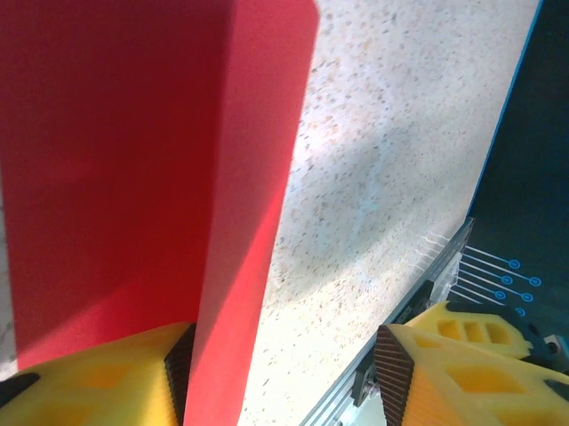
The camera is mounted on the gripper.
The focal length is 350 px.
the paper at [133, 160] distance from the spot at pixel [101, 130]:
0.4 inches
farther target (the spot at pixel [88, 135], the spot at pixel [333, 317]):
the spot at pixel [333, 317]
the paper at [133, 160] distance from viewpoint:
3.5 inches
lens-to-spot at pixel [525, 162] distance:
21.6 inches
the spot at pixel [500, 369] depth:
2.6 inches
